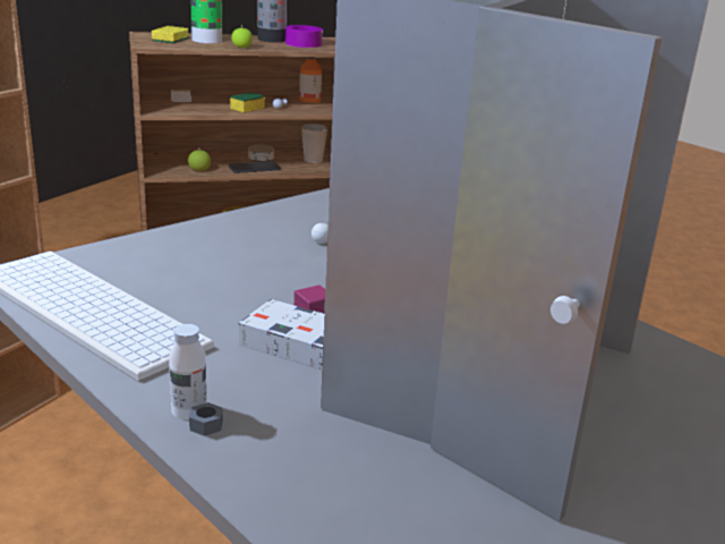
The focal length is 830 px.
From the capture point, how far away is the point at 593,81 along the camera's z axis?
0.747 meters

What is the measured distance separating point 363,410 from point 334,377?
5.6 centimetres

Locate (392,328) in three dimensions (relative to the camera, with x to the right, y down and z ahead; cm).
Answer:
(3.7, 6.8, 100.4)

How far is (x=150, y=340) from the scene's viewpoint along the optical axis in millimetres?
1210

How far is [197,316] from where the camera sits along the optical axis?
131.7 centimetres

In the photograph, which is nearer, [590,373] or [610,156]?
[610,156]

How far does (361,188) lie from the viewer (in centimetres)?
95.3

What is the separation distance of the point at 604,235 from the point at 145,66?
2123 millimetres

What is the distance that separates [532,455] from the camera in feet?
3.021

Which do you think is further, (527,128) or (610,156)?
(527,128)

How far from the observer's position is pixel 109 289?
1.348m

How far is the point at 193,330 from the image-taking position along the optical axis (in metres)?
1.038

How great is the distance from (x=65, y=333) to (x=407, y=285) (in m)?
0.564

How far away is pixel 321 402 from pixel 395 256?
9.97 inches

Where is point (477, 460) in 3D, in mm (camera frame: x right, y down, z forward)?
(138, 226, 983)

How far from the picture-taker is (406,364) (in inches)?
39.97

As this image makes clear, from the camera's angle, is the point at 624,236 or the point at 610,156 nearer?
the point at 610,156
